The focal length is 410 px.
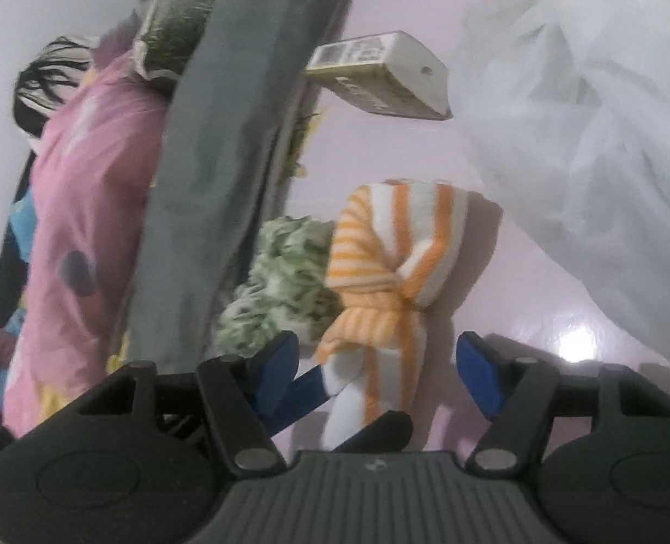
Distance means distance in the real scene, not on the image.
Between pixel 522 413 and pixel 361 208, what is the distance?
10.3 cm

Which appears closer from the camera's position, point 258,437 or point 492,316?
point 258,437

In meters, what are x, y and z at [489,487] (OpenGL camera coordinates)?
(0.022, -0.032, -0.050)

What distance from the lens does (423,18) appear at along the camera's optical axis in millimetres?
239

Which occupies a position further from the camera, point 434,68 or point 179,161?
point 179,161

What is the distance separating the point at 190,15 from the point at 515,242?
0.540 metres

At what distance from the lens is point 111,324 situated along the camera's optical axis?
0.425m

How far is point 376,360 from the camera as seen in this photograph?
13.6 cm

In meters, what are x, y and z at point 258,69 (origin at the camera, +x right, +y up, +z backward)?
(-0.064, 0.158, -0.290)

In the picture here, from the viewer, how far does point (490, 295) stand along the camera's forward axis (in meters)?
0.163

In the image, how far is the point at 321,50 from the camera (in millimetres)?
202

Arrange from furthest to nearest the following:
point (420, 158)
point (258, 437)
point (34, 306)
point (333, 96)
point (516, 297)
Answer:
point (34, 306) > point (333, 96) > point (420, 158) > point (516, 297) > point (258, 437)

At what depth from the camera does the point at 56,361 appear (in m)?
0.408

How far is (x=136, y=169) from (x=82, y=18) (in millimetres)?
2462

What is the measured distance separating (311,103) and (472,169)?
0.170 meters

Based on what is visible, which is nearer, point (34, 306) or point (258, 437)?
point (258, 437)

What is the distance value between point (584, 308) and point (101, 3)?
2.936m

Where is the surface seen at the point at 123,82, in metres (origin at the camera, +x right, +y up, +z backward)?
(-0.328, 0.278, -0.506)

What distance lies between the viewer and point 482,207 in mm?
176

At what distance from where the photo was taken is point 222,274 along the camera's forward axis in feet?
0.894

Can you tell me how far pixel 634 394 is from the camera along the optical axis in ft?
0.222

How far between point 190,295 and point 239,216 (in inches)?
2.56

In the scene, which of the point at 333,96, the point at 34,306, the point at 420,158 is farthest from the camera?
the point at 34,306
